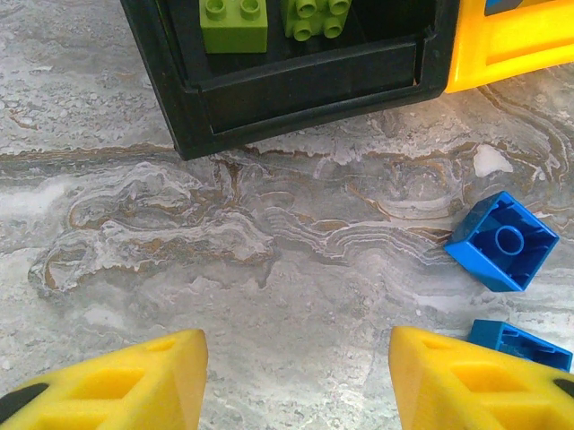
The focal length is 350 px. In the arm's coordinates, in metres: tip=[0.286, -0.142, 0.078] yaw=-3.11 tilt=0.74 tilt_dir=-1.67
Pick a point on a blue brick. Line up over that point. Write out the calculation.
Blue brick: at (500, 240)
Going straight down, the gripper lands at: (280, 336)
Offset right in the picture ≈ 0.098 m
Offset up in the picture ≈ 0.041 m
Picture right, in the arm's axes = (cos(yaw), sin(yaw)) = (cos(-3.11), sin(-3.11)) = (-1.000, -0.032)
Picture up, in the arm's axes = (-sin(yaw), cos(yaw)) = (0.032, -1.000)
Move = offset right × picture right + offset up × picture up = 0.098 × (-1.000, -0.032) + 0.041 × (0.032, -1.000) = (-0.097, -0.044) m
New position = tip + move = (0.286, -0.142) + (-0.097, -0.044) = (0.189, -0.186) m
Length of the move = √((-0.097)² + (-0.044)²) = 0.107 m
Lined up before the move (within 0.02 m)? 0.107 ≥ 0.02, so no
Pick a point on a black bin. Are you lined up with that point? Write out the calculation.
Black bin: at (297, 84)
Going straight down, the gripper lands at: (280, 336)
Offset right in the picture ≈ 0.003 m
Offset up in the picture ≈ 0.096 m
Picture right, in the arm's axes = (cos(yaw), sin(yaw)) = (cos(-3.11), sin(-3.11)) = (-1.000, -0.032)
Picture up, in the arm's axes = (-sin(yaw), cos(yaw)) = (0.032, -1.000)
Move = offset right × picture right + offset up × picture up = 0.003 × (-1.000, -0.032) + 0.096 × (0.032, -1.000) = (0.000, -0.096) m
New position = tip + move = (0.286, -0.142) + (0.000, -0.096) = (0.286, -0.238) m
Length of the move = √(0.000² + (-0.096)²) = 0.096 m
Lined up (within 0.02 m)? 0.096 ≥ 0.02, so no
